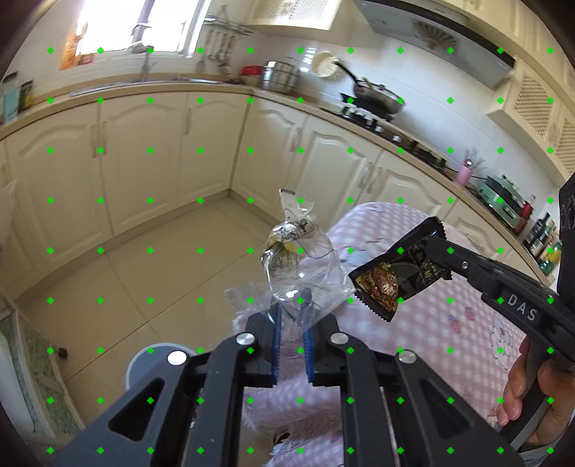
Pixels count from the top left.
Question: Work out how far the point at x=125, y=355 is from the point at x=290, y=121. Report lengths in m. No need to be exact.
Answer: 1.32 meters

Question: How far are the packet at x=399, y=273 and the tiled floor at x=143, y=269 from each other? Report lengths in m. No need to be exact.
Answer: 1.09 meters

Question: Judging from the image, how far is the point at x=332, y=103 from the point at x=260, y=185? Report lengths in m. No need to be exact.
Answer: 0.83 meters

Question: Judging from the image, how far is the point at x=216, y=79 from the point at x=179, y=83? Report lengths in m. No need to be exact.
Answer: 0.81 meters

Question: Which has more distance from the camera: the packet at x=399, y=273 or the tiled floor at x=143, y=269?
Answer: the tiled floor

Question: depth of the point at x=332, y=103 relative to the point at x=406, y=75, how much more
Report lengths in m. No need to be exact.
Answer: 0.37 meters

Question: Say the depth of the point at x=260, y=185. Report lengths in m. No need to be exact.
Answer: 1.34 meters

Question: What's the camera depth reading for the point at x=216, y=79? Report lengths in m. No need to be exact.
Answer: 1.30 meters

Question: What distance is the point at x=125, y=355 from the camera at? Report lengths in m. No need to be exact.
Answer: 0.58 meters

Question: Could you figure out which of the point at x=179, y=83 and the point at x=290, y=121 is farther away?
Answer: the point at x=290, y=121

